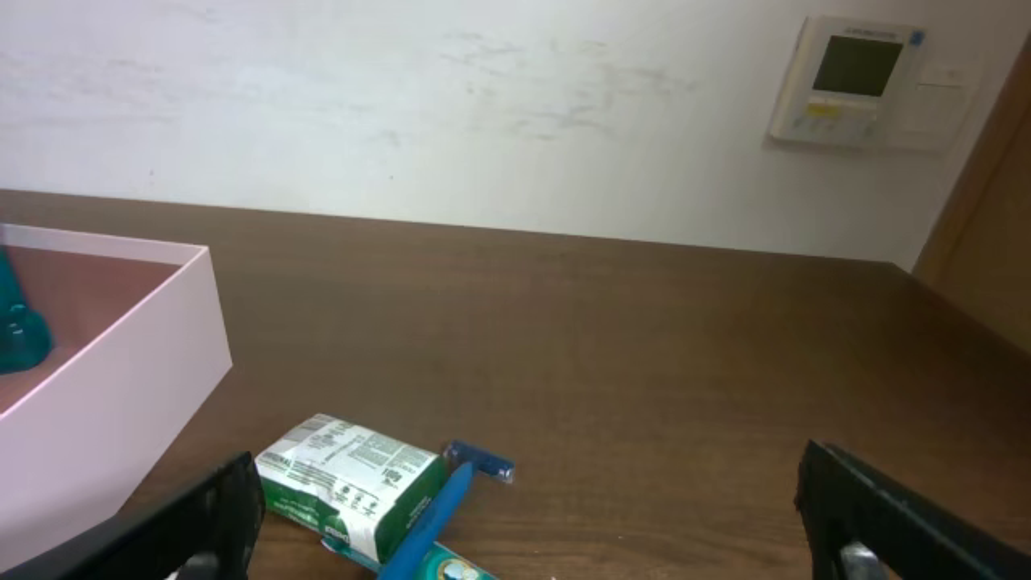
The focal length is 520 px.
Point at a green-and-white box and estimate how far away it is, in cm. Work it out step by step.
Position in the image: (351, 482)
Edges: (320, 532), (369, 430)
Apparent size = √((369 − 320)² + (532 − 430)²) = 113 px
Real size ≈ 5.4 cm
Depth = focal length × real size / apparent size = 520 × 5.4 / 113 = 24.8 cm
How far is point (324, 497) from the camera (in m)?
0.243
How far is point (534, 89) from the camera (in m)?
0.551
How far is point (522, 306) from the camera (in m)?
0.479
